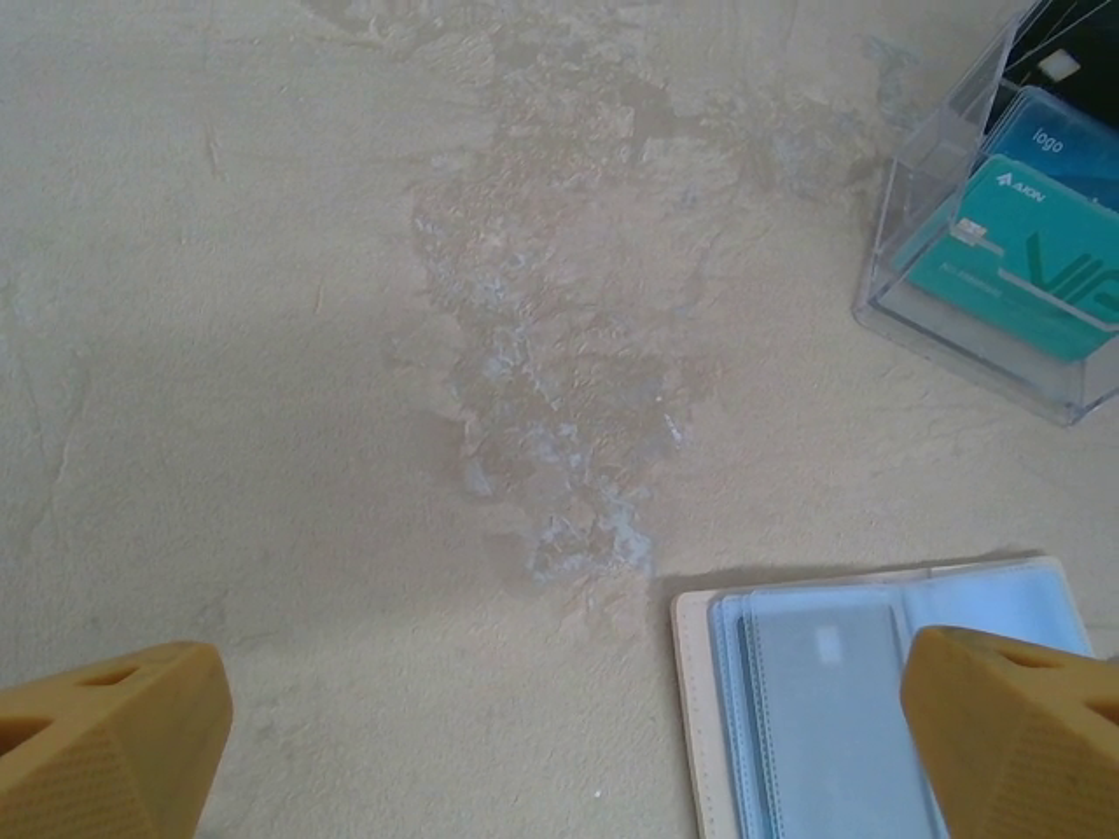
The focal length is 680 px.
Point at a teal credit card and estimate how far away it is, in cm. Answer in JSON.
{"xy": [1027, 257], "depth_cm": 25.9}
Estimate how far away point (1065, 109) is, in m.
0.249
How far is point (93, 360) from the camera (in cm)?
19.9
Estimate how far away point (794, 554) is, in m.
0.233
